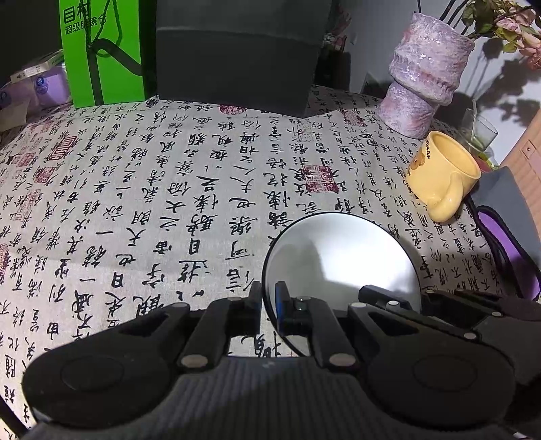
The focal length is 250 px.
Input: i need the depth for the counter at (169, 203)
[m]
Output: It's 0.254 m away.
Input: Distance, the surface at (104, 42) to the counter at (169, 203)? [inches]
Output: It comes to 13.3 in.
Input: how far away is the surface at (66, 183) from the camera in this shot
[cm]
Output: The depth is 24.9 cm.
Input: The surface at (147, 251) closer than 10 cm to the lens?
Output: No
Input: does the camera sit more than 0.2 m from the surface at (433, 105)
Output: Yes
